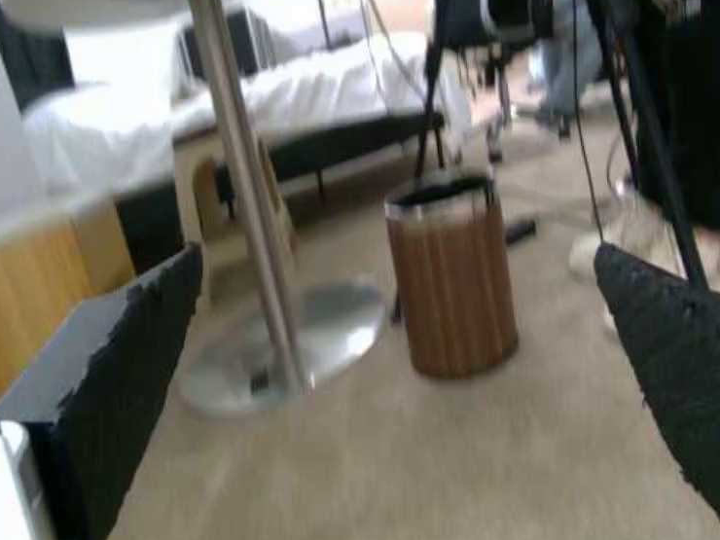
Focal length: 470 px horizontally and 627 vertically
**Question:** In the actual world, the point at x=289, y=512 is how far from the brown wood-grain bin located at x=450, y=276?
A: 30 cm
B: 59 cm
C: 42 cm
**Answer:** C

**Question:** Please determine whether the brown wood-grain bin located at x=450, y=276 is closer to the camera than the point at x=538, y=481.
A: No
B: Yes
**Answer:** A

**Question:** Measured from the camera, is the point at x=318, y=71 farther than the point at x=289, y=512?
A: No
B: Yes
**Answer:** B

